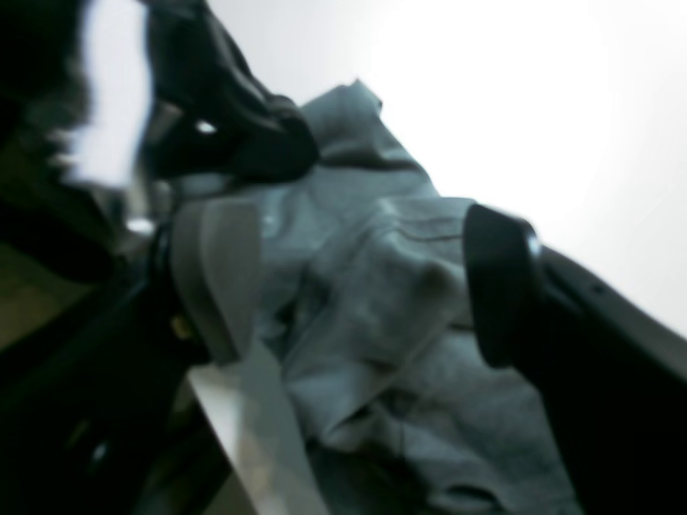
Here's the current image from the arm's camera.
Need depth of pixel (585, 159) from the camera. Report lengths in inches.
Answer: 9.1 inches.
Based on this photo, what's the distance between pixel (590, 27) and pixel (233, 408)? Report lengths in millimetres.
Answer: 317 millimetres.
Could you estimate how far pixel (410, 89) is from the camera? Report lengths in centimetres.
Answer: 23.6 centimetres.
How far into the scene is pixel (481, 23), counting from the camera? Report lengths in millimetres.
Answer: 242 millimetres.
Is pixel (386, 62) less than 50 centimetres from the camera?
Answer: Yep.
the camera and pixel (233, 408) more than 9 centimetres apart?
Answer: Yep.
